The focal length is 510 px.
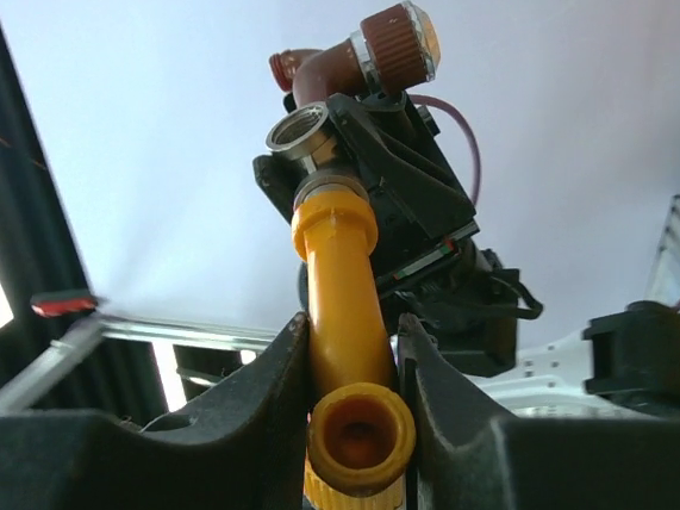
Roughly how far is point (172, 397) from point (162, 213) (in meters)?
2.550

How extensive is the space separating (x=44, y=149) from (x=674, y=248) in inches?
36.27

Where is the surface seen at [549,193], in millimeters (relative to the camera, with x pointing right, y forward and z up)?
(282, 668, 82)

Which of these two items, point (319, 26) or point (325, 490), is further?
point (319, 26)

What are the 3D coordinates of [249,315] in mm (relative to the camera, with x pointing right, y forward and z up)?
(-153, 891, -103)

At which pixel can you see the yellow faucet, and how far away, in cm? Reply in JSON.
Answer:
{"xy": [338, 298], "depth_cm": 13.1}

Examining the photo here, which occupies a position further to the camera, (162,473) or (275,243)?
(275,243)

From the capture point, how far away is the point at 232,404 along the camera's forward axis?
3.29 inches

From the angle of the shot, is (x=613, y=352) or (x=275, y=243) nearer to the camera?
(x=613, y=352)

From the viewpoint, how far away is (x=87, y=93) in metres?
0.764

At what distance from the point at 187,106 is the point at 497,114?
42.5cm

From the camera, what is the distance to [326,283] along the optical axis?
0.137 meters

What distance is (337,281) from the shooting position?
13.6cm

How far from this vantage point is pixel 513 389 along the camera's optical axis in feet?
1.485

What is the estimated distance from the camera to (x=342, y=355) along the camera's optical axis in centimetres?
11.9

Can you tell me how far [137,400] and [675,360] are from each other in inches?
117.39

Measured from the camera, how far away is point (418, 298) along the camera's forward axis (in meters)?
0.294

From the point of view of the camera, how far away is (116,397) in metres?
2.761
